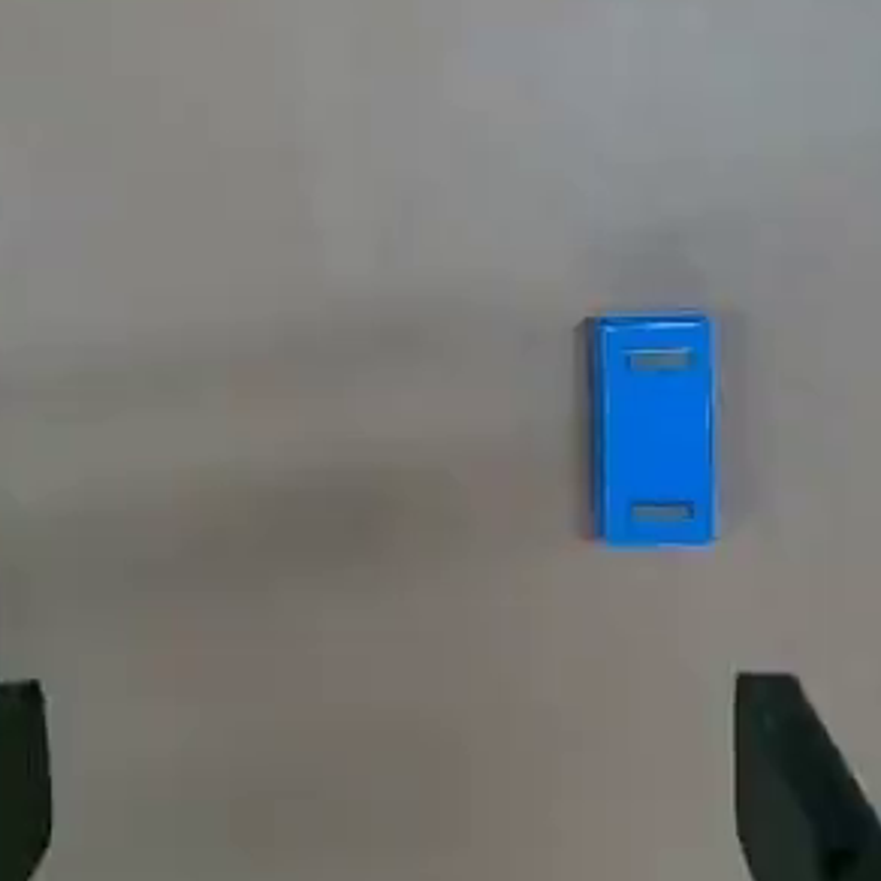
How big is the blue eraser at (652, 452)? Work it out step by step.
Actual size ≈ 10.8 cm
Opposite edges: (651, 314), (654, 544)
Size in the image = √((654 - 651)² + (544 - 314)²) = 230 px
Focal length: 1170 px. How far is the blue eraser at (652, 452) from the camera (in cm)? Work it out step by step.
Depth = focal length × actual size / size in the image = 1170 × 10.8 / 230 = 54.9 cm
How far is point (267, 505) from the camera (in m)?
0.583
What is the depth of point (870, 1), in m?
0.551
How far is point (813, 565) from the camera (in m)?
0.575
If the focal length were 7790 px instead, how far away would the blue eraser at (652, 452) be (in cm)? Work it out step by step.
Depth = focal length × actual size / size in the image = 7790 × 10.8 / 230 = 365.8 cm
